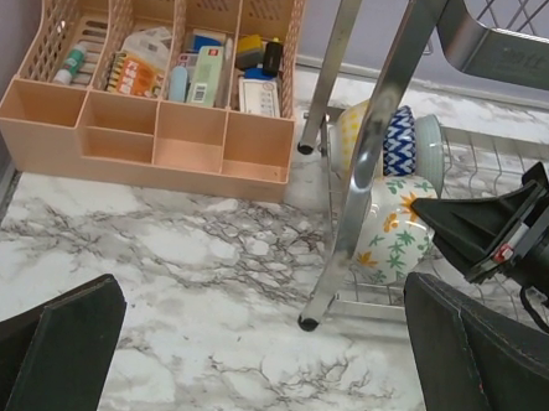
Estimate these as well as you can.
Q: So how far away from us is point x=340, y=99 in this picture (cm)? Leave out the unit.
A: 78.3
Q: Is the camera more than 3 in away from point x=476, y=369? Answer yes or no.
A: Yes.
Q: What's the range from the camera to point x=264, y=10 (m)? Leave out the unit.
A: 0.747
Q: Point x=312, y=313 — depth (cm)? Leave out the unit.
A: 51.1
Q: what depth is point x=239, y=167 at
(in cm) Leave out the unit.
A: 64.1
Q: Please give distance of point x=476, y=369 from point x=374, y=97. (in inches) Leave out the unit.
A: 11.3
